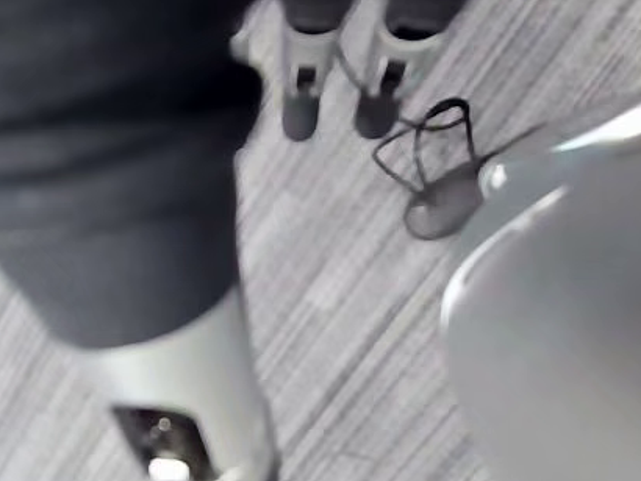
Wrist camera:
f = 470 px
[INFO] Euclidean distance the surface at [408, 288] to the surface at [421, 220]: 8 cm.
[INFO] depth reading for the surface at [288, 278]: 64 cm.
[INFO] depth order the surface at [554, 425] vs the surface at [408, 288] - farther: The surface at [408, 288].
